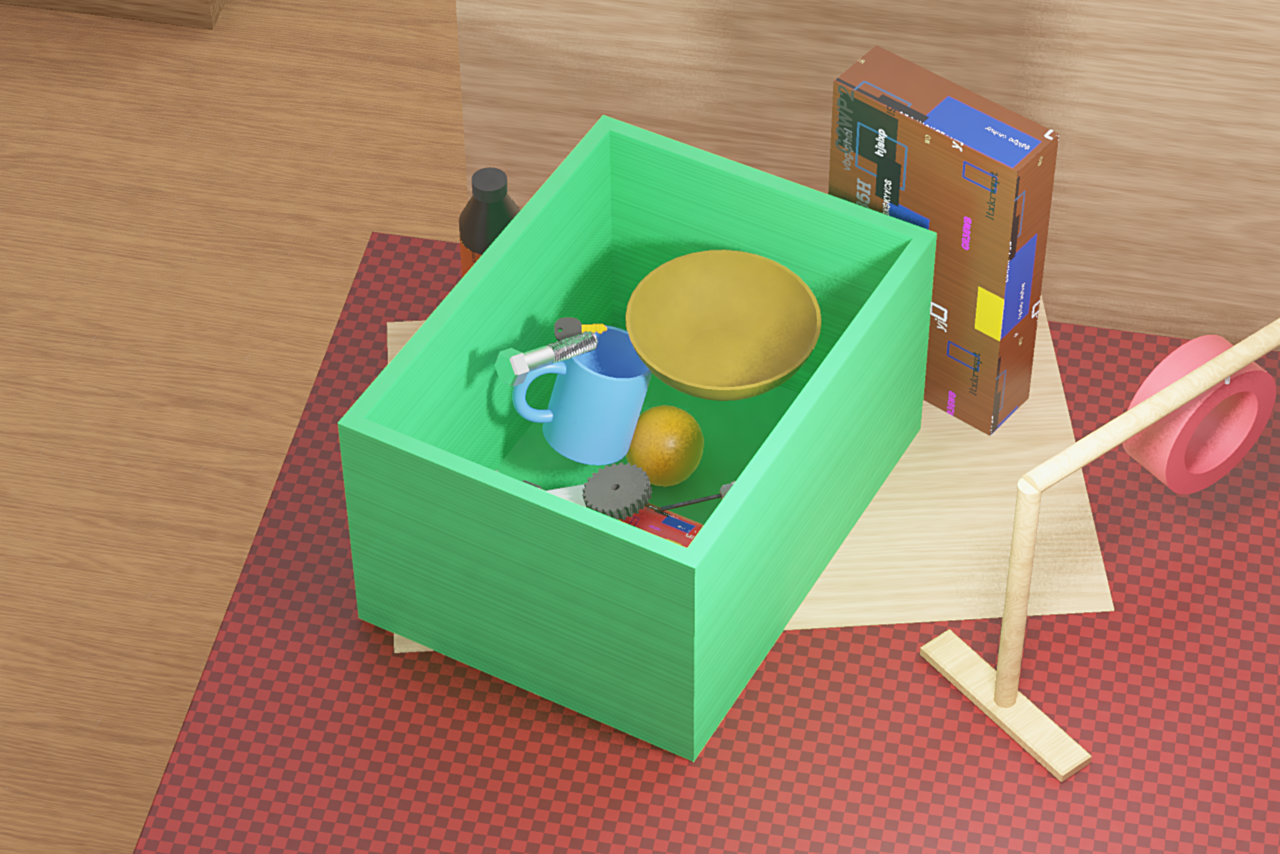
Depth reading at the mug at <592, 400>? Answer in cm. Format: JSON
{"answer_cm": 250}
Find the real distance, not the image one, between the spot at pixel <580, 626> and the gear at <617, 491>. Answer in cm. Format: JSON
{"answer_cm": 15}
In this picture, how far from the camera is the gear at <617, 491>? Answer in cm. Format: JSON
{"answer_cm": 248}
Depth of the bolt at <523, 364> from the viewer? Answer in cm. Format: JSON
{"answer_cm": 245}
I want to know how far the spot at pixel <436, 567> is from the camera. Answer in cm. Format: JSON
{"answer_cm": 241}
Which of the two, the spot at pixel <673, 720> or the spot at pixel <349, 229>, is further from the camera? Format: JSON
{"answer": "spot at pixel <349, 229>"}
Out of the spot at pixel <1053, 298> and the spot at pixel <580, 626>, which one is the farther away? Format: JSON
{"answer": "spot at pixel <1053, 298>"}
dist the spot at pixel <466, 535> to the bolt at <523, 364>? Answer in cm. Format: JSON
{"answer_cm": 16}
